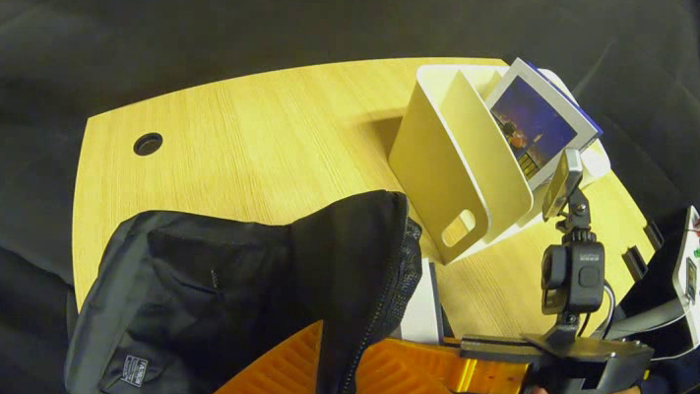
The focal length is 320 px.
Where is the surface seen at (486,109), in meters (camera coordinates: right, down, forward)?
(0.181, -0.131, 0.373)

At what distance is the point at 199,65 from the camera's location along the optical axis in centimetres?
50.8

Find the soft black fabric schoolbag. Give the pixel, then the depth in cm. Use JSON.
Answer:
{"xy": [198, 308], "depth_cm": 29.1}

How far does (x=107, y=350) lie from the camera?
0.201 metres

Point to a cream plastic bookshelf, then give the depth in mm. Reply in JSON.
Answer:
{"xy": [459, 161], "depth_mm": 342}

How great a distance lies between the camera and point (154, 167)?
452 mm

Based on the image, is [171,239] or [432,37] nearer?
[171,239]

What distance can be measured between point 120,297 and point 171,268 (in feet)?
0.246

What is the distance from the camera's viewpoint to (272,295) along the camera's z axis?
0.325 metres

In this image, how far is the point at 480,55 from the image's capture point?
79.1 cm

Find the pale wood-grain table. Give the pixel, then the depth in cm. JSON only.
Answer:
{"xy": [257, 131], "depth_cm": 52.4}

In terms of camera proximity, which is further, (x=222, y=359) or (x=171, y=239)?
(x=171, y=239)

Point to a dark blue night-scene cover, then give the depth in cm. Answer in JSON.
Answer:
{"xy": [538, 121], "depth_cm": 35.9}

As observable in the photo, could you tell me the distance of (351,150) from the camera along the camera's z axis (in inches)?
20.90

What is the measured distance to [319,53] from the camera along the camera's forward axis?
613 mm

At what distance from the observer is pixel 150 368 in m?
0.205

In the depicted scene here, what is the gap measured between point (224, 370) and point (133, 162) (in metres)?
0.423

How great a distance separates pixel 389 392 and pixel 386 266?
0.063m

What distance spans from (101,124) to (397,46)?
0.692 metres

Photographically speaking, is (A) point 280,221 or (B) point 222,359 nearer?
(B) point 222,359

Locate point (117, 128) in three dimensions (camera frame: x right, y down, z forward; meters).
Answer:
(-0.459, -0.161, 0.488)
